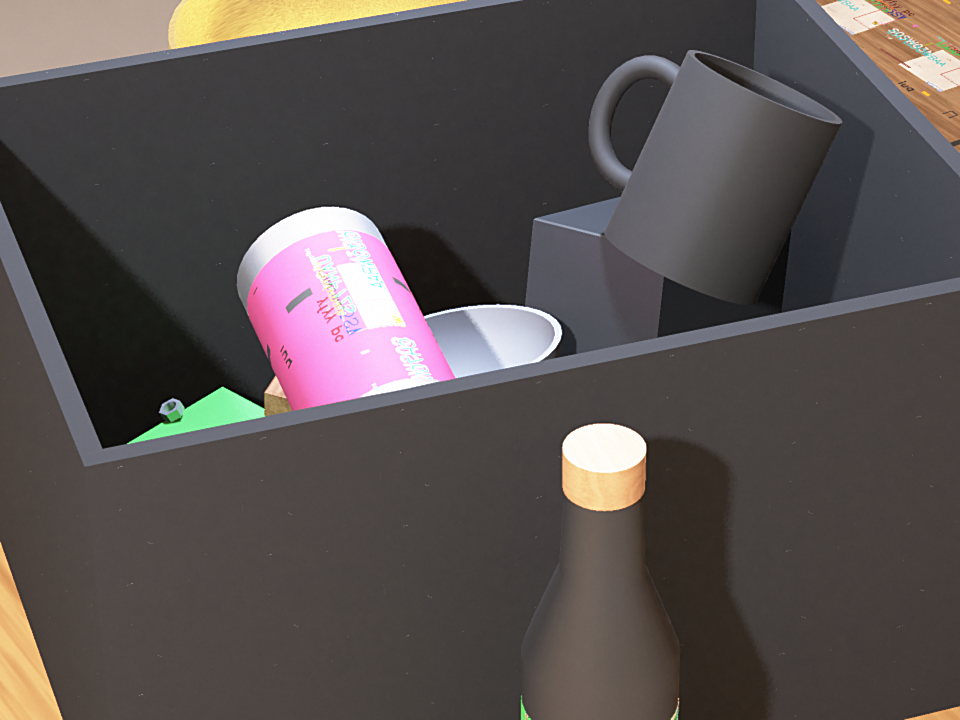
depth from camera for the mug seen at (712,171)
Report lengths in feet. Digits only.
4.2

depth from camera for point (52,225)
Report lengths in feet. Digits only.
4.6

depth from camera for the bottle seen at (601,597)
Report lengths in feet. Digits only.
3.7

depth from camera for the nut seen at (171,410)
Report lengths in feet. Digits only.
4.6

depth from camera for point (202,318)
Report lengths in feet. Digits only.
4.7

